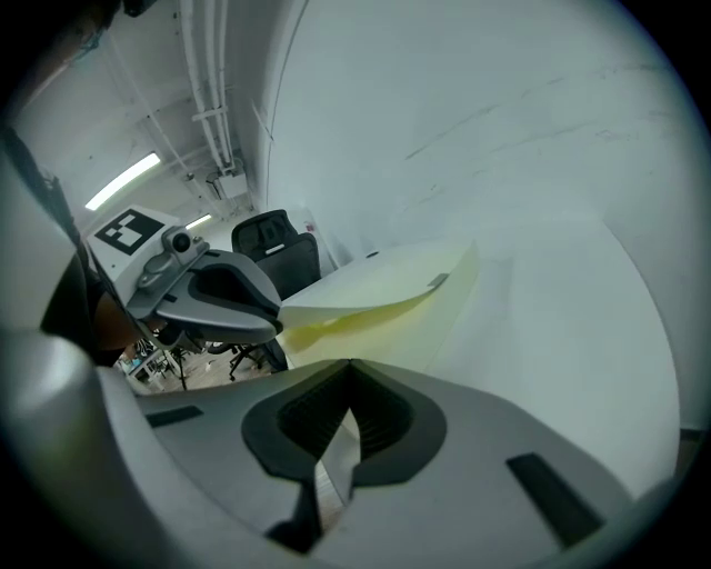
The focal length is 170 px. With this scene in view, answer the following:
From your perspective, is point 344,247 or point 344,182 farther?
point 344,247

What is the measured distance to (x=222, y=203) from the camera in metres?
3.73

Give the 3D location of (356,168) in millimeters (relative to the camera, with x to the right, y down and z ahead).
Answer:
(-2, -540, 715)

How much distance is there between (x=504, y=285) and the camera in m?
0.20

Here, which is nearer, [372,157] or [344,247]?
[372,157]

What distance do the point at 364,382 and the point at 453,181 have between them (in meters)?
0.56

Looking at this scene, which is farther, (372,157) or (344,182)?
(344,182)

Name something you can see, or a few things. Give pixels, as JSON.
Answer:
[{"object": "top cover", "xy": [372, 291]}]

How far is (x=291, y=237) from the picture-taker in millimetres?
822

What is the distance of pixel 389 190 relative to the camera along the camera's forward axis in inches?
25.06

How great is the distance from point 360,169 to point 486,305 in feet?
2.51

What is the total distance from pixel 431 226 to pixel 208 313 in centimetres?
64.7

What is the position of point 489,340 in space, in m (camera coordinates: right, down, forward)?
(0.139, 0.062, 0.143)

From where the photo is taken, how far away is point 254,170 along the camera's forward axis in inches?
101.22

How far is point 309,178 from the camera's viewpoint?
114.0 centimetres

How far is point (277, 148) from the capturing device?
4.318 feet

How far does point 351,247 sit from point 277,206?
1.98 meters

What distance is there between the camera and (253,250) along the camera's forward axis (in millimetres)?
693
